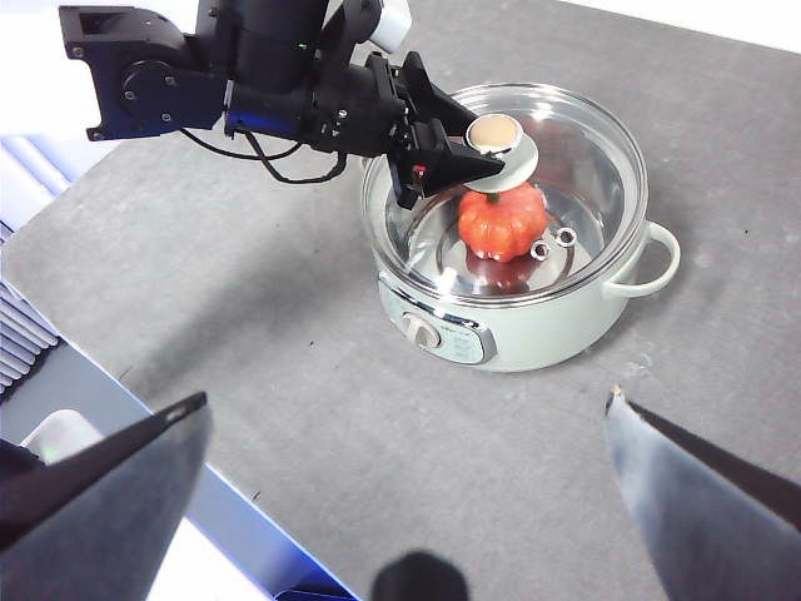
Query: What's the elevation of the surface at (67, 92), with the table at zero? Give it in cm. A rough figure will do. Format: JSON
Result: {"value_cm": 34}
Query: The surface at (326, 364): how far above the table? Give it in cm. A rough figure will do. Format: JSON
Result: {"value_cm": 0}
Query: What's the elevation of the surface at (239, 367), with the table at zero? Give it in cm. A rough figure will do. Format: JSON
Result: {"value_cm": 0}
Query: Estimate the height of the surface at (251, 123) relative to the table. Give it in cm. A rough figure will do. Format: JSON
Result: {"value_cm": 28}
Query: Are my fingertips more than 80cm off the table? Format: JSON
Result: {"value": false}
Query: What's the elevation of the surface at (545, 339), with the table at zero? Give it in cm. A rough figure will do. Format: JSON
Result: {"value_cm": 8}
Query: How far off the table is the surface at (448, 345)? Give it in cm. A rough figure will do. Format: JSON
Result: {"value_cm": 8}
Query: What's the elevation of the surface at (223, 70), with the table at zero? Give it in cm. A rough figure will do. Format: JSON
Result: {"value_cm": 32}
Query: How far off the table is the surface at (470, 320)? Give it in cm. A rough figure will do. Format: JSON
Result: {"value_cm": 12}
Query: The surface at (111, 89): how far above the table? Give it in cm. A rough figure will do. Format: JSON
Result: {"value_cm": 33}
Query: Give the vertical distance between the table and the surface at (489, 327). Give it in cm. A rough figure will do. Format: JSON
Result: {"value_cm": 11}
